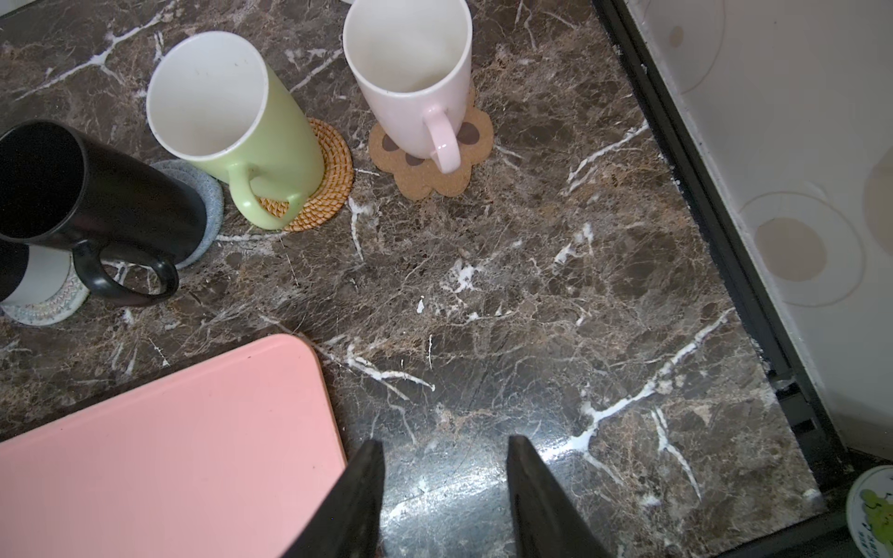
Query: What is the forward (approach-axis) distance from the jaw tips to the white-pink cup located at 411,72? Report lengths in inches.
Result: 9.3 in.
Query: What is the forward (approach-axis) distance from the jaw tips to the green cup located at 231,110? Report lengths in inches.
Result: 8.3 in.
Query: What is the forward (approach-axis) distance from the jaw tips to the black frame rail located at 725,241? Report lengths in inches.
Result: 8.5 in.
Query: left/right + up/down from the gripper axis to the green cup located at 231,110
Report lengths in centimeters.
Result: In the gripper's own frame, pointing the fingers straight at the green cup located at 231,110 calls for a shift of 17.1 cm left and 8.8 cm up.
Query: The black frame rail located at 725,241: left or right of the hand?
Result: Looks like right.
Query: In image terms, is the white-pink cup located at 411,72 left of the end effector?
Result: Yep
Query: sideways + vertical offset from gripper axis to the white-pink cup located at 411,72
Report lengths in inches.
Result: Move the gripper 1.2 in left and 4.5 in up.
